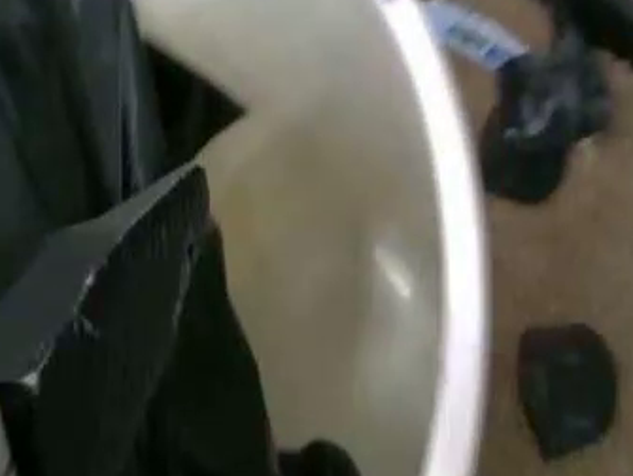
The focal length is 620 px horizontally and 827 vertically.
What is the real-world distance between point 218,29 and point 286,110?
4.7cm

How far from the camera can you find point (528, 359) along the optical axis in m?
0.396

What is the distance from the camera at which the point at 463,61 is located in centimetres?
45.8

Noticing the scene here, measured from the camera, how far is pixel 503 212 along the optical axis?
42.5 cm

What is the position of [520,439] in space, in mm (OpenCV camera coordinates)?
(132, 98, 392)

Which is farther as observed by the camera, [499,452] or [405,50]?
[499,452]

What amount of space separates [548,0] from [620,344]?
0.194m

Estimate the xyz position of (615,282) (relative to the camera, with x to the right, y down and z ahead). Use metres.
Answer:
(0.198, 0.023, 0.388)

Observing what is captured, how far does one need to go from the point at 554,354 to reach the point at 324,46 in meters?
0.235

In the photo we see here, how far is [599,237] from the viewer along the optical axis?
0.397 metres

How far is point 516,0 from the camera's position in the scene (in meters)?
0.452

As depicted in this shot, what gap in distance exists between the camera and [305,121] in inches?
12.28

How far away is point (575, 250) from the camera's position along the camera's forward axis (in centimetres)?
40.1

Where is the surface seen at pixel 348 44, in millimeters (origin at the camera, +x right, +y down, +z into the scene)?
(13, -57, 236)

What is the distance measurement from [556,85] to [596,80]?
0.091 ft

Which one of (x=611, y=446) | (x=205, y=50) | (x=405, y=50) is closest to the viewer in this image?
(x=405, y=50)

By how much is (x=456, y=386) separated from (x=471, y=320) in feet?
0.042

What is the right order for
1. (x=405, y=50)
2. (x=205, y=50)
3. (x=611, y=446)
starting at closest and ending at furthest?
(x=405, y=50), (x=205, y=50), (x=611, y=446)

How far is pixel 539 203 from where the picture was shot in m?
0.416

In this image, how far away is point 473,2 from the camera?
46.4cm

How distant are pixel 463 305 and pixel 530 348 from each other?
0.269 metres

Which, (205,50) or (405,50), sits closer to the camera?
(405,50)
